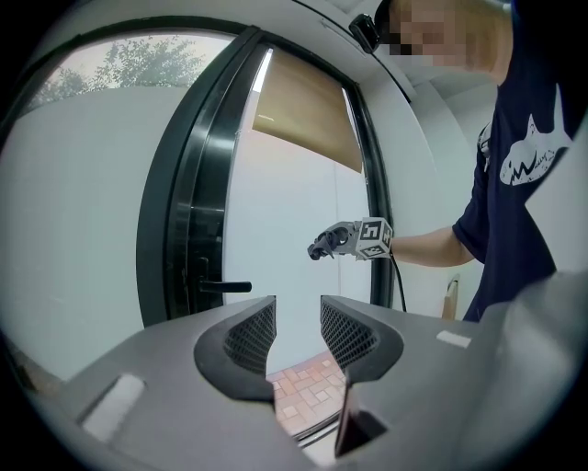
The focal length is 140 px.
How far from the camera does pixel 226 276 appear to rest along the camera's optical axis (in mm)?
329

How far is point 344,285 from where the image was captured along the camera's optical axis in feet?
1.783

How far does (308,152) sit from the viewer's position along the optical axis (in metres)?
0.504

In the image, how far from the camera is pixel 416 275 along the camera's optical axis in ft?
1.901

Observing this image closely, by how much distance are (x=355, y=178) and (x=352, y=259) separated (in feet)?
1.329

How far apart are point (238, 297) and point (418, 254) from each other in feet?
1.589

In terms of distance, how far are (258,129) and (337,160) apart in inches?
14.66

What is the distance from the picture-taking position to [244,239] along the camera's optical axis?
363 millimetres

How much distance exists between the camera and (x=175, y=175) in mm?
237

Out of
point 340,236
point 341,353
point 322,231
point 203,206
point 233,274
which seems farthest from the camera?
point 322,231

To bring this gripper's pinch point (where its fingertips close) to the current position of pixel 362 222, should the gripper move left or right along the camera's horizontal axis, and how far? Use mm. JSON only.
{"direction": "right", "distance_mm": 160}

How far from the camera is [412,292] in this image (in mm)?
578

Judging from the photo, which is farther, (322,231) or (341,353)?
(322,231)

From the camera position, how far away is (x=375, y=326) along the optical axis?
6.1cm

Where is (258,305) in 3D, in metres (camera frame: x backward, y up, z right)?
(-0.094, -0.053, -0.027)

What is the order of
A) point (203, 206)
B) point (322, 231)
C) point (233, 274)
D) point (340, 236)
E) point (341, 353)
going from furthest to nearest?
point (322, 231), point (340, 236), point (233, 274), point (203, 206), point (341, 353)

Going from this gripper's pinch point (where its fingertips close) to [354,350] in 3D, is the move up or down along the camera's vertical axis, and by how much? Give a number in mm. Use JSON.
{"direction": "down", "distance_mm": 21}

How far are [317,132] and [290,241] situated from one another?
1.574 ft

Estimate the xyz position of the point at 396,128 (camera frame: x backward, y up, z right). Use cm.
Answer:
(-66.4, 70.4, 66.9)

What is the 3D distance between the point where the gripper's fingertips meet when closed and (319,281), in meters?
0.394

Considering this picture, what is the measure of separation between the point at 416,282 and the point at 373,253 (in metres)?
0.561

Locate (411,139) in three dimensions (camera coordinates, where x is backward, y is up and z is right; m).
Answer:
(-0.599, 0.580, 0.704)

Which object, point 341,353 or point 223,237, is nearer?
point 341,353

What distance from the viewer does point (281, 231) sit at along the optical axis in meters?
0.423

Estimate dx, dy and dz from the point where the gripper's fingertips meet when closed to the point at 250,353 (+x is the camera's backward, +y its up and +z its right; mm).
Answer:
(34, -29, -39)

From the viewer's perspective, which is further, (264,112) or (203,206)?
(264,112)

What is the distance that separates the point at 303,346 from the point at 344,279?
0.304 meters
